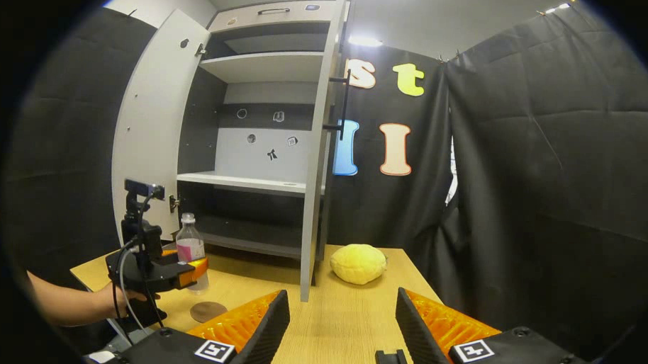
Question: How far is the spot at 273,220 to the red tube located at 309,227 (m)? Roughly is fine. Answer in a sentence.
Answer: No red tube in view, so I can't say.

